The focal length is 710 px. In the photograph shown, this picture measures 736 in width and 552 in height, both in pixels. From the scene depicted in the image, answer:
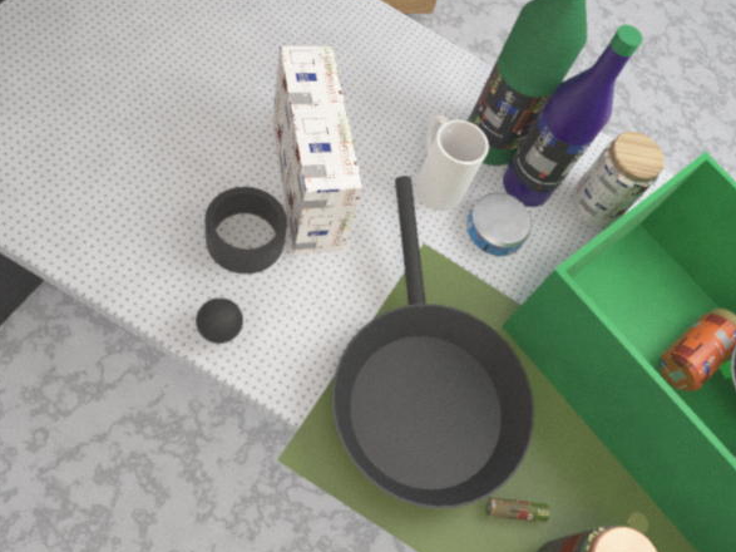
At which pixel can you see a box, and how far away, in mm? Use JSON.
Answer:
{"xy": [315, 149], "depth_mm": 798}

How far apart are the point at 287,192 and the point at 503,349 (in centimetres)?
33.3

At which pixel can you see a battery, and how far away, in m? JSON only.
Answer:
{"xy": [517, 509], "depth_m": 0.794}

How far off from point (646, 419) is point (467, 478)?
0.702 feet

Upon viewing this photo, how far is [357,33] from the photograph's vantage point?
1.090 meters

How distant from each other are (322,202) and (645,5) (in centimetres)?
193.1

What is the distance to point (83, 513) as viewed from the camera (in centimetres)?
134.4

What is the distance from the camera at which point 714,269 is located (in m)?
0.960

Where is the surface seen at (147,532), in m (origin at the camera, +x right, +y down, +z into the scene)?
(-0.408, 0.476, 1.348)

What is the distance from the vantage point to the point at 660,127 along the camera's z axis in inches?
80.65

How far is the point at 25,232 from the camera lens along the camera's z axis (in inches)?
33.77

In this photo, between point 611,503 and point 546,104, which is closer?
point 611,503

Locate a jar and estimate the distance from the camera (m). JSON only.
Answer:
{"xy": [617, 178], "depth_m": 0.917}

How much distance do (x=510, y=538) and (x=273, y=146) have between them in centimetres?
58.3

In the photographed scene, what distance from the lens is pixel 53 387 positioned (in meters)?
1.433

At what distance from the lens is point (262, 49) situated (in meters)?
1.042

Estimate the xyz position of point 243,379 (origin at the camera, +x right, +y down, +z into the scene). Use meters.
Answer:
(-0.142, 0.119, 0.827)

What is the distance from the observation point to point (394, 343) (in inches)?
34.41
